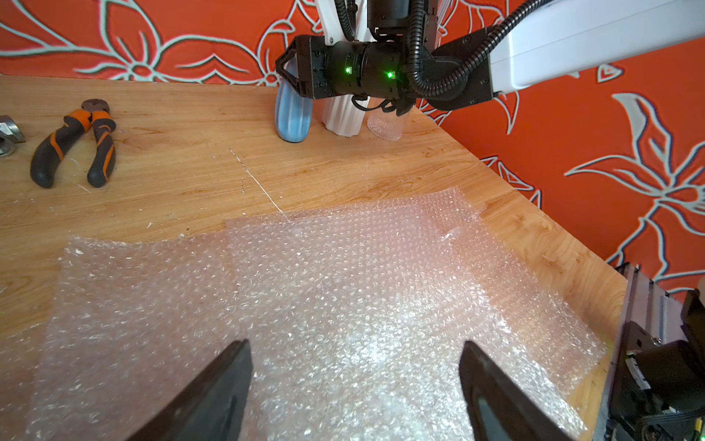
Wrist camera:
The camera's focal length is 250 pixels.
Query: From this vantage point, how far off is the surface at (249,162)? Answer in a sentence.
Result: Looking through the camera, the surface at (249,162) is about 363 millimeters away.
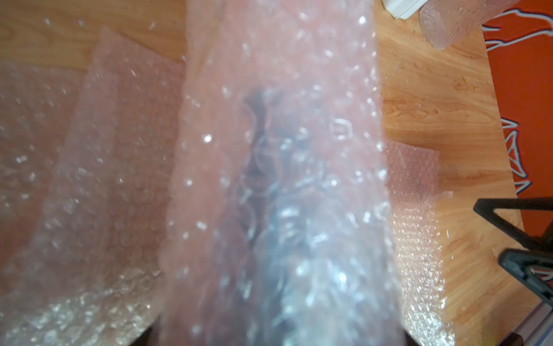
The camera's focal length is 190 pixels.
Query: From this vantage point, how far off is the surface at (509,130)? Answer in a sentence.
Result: Looking through the camera, the surface at (509,130) is about 495 millimeters away.
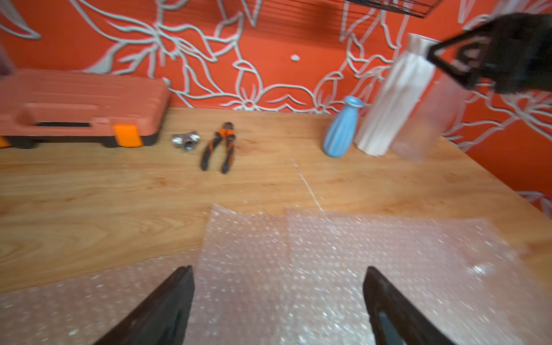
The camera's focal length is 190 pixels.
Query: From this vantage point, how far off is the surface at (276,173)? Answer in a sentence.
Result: Looking through the camera, the surface at (276,173) is about 388 millimeters away.
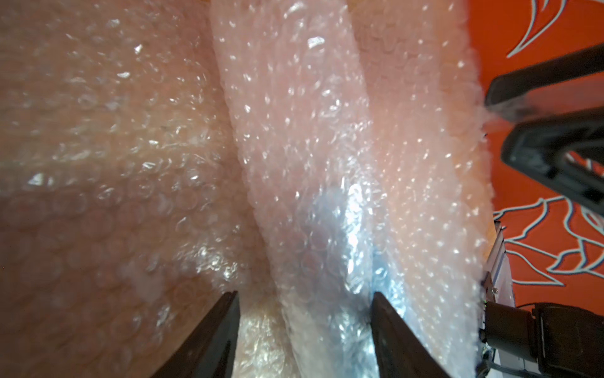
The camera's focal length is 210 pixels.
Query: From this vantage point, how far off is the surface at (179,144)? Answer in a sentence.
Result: Looking through the camera, the surface at (179,144) is about 103 millimeters away.
